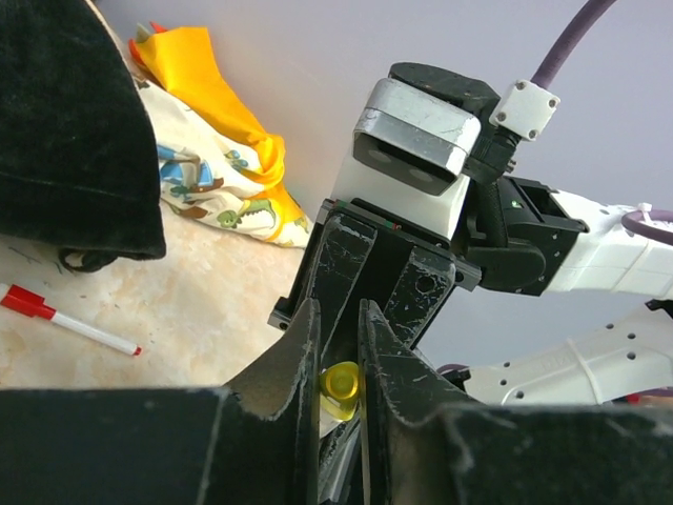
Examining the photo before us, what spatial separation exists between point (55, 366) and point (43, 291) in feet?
0.205

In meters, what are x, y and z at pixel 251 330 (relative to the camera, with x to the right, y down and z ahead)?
(-0.094, 0.087, 0.505)

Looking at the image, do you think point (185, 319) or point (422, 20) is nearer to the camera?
point (185, 319)

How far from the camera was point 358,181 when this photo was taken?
20.4cm

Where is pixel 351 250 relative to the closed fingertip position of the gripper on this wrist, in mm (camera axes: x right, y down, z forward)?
(5, -20, 44)

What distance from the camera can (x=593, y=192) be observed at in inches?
25.16

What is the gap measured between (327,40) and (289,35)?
0.060m

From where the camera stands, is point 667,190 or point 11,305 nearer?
point 11,305

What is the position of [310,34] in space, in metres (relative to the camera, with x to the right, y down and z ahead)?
(-0.038, -0.326, 0.676)

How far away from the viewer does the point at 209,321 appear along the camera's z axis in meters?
0.463

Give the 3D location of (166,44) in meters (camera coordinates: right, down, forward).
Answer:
(-0.238, -0.291, 0.634)

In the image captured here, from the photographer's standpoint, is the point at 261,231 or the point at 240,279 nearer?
the point at 240,279

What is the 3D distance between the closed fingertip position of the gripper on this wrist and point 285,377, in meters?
0.066

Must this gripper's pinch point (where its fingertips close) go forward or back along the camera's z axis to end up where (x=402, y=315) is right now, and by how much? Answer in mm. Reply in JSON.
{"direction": "forward", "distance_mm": 48}

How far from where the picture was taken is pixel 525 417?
0.107 ft

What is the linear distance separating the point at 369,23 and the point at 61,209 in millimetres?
523

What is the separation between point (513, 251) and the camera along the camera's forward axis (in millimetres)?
273

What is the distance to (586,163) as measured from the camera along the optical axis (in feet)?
2.070

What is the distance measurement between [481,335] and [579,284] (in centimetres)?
48.1

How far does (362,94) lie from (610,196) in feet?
1.269

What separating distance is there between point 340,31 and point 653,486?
2.368ft

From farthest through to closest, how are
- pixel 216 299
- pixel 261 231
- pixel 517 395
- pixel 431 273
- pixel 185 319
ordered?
pixel 261 231 > pixel 216 299 > pixel 185 319 > pixel 517 395 > pixel 431 273

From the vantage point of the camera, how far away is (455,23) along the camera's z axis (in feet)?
2.049

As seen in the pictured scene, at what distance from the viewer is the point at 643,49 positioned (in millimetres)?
570

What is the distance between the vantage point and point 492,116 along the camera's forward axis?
0.561 feet

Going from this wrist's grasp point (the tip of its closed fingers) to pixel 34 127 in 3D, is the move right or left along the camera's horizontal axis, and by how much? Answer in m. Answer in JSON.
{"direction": "left", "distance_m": 0.169}

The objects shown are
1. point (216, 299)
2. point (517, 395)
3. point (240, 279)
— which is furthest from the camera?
point (240, 279)
